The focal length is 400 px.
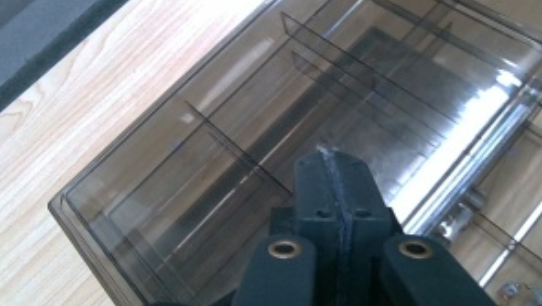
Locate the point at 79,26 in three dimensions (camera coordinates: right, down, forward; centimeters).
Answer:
(-60.7, -40.1, 128.4)

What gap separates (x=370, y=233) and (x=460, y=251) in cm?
18.6

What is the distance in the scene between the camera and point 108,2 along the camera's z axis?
4.268 feet

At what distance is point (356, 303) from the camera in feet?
0.269

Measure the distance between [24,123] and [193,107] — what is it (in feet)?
0.696

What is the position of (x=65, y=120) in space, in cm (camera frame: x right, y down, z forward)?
(-17.2, -2.7, 33.6)

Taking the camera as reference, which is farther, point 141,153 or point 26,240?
point 26,240

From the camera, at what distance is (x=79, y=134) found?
327 millimetres

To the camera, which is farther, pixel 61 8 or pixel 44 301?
pixel 61 8

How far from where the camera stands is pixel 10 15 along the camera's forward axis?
1331 millimetres

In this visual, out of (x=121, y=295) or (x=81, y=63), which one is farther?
(x=81, y=63)

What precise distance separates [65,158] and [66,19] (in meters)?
1.144

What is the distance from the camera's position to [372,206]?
84 mm

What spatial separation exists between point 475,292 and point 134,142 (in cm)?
17.0

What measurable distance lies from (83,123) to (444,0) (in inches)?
11.12

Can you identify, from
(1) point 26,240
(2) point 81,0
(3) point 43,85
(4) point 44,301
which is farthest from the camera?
(2) point 81,0

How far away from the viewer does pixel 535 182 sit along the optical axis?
242mm

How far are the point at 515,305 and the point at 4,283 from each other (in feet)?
1.104

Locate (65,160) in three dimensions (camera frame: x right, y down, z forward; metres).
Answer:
(-0.164, 0.006, 0.320)

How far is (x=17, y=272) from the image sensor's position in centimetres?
28.7

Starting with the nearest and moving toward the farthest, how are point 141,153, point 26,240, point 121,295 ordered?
point 121,295 < point 141,153 < point 26,240

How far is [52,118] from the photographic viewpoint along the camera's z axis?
0.339m

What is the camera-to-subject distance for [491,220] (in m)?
0.238
